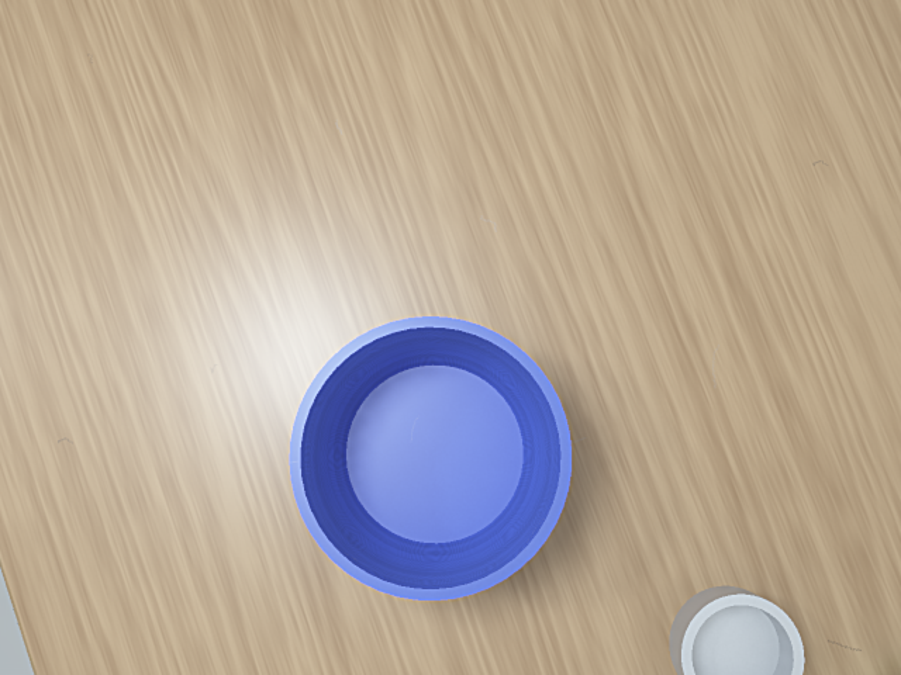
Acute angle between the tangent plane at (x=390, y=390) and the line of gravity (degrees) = 90
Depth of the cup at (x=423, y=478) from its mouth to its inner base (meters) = 0.055
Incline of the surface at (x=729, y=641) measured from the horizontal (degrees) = 0
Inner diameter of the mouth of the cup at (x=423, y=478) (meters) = 0.079
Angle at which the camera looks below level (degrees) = 84
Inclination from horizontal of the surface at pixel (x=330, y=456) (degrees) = 77
